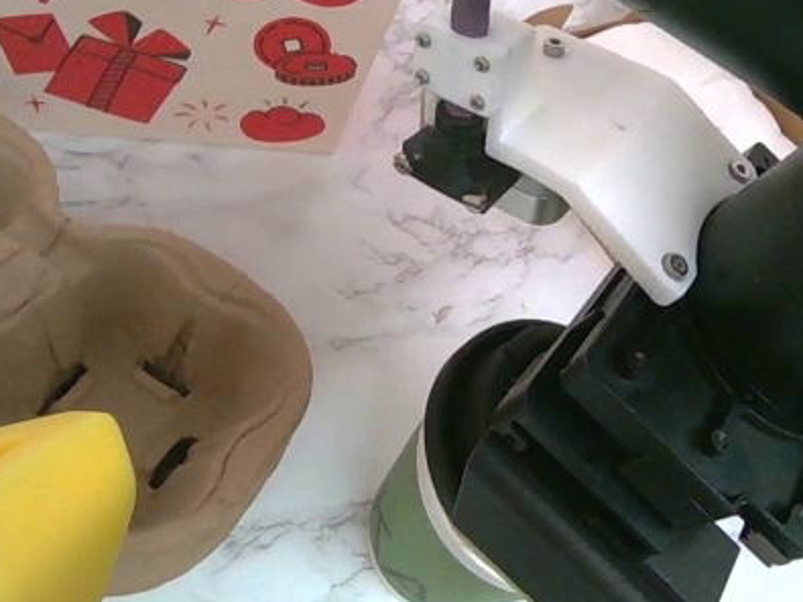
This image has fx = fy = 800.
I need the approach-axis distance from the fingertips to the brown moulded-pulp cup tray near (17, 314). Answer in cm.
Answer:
13.1
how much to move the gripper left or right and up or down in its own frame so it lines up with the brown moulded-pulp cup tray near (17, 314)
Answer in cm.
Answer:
left: 16.4 and down: 7.8
